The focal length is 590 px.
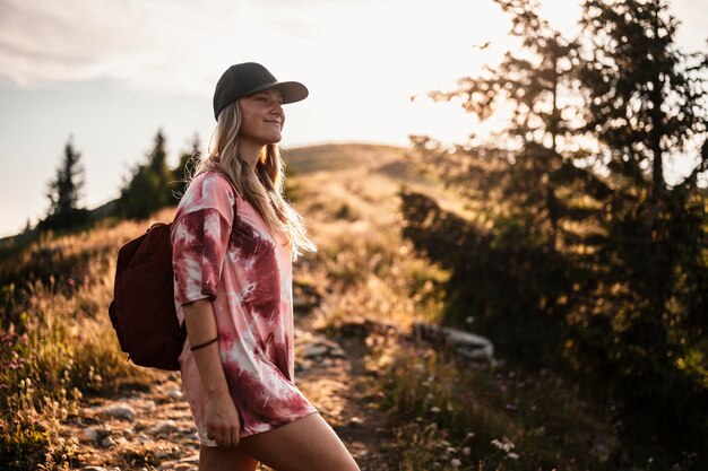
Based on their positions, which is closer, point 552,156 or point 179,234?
point 179,234

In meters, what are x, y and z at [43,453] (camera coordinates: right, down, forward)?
(-2.12, 1.49, 4.04)

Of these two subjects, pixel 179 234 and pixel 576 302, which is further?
pixel 576 302

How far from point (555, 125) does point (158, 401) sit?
531 cm

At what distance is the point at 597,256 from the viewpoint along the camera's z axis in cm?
714

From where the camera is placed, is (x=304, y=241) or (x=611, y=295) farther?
(x=611, y=295)

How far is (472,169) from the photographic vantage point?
823 cm

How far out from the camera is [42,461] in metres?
3.98

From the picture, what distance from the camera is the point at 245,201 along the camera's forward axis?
2.48m

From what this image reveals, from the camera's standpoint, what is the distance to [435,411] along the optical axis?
5660 millimetres

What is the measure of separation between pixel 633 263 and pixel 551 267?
1111 mm

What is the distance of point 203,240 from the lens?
2268 millimetres

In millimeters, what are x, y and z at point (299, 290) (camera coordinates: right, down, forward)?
(-989, 1000, 10664)

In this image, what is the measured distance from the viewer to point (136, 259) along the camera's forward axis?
2482 millimetres

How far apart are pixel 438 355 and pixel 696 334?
2.89 meters

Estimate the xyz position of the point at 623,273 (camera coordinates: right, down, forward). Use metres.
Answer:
(3.09, 0.44, 6.77)

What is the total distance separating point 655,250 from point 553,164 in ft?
5.47

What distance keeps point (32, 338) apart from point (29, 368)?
74cm

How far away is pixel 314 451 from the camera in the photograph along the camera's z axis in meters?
2.25

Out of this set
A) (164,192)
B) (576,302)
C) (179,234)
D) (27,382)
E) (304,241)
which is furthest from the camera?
(164,192)

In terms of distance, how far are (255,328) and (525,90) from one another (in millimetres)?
6055

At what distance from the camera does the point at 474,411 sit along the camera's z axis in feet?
18.5

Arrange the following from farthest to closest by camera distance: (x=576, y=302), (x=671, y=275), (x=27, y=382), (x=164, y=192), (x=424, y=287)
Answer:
(x=164, y=192) → (x=424, y=287) → (x=576, y=302) → (x=671, y=275) → (x=27, y=382)
